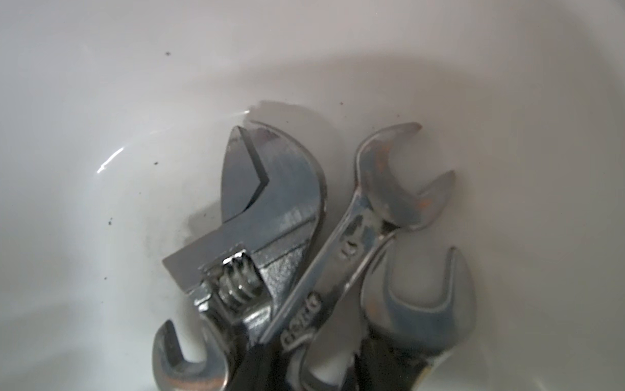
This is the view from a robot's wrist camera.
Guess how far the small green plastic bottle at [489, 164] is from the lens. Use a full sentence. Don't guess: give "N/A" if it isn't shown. N/A
Point to a chrome wrench, then give the depth in centimeters. Don't guess: give "N/A" if it isn't shown. [327, 383], 10.2 centimeters
Are the camera and point [50, 216] separated by more than 5 centimeters? yes
